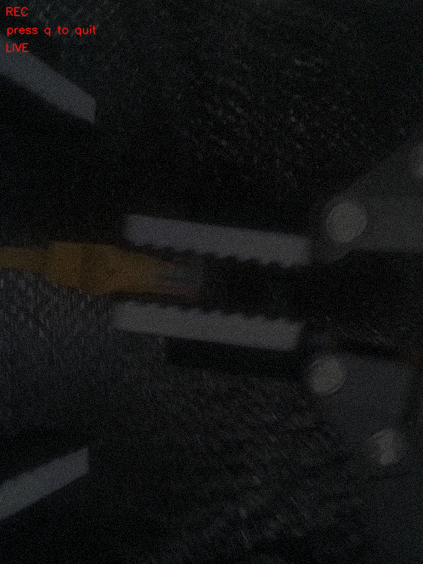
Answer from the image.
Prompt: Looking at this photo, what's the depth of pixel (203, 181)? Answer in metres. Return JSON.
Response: {"answer_m": 0.425}

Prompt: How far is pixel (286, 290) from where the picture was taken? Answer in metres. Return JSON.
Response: {"answer_m": 0.434}

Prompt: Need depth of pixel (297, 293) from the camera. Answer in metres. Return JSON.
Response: {"answer_m": 0.434}

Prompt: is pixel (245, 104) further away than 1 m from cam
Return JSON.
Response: {"answer": false}

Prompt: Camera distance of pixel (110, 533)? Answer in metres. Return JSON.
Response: {"answer_m": 0.428}

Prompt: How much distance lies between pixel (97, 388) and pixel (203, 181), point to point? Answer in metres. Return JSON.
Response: {"answer_m": 0.183}

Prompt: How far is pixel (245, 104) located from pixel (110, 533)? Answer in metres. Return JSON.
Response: {"answer_m": 0.356}

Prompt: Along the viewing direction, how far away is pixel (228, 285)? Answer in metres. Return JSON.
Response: {"answer_m": 0.431}

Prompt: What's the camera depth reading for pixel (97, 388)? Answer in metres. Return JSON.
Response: {"answer_m": 0.423}

